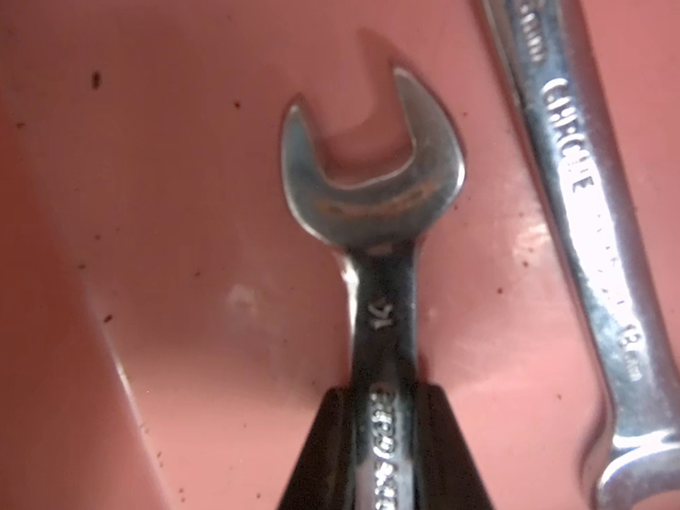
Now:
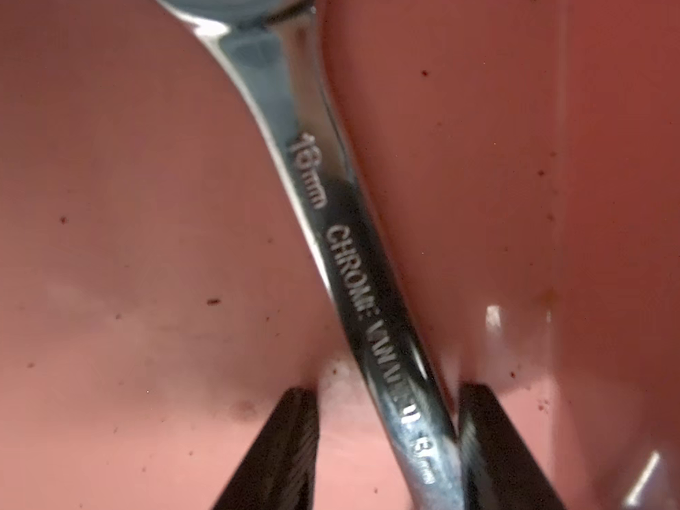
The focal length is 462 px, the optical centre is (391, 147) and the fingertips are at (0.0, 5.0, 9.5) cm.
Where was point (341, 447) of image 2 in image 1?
[525, 349]
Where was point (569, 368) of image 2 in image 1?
out of view
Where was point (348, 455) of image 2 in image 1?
[532, 358]
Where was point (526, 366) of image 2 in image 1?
out of view
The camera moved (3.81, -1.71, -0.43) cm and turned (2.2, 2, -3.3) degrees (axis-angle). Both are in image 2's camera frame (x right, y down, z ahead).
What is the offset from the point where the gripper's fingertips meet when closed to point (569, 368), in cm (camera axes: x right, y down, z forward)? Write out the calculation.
In image 1: out of view, so can't triangulate
Depth by eye ≈ 9.4 cm
Right of the camera ≈ 3.6 cm
Down from the camera ≈ 4.2 cm
Offset = (right, down, depth) - fingertips = (3.6, 4.2, 9.4) - (0.0, 5.0, 9.5) = (3.6, -0.8, -0.1) cm
Between the fingers? maybe
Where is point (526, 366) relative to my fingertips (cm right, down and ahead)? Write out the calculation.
In image 1: out of view, so can't triangulate
Depth by eye ≈ 9.5 cm
Right of the camera ≈ 2.8 cm
Down from the camera ≈ 4.2 cm
Offset = (right, down, depth) - fingertips = (2.8, 4.2, 9.5) - (0.0, 5.0, 9.5) = (2.8, -0.8, 0.0) cm
Between the fingers? maybe
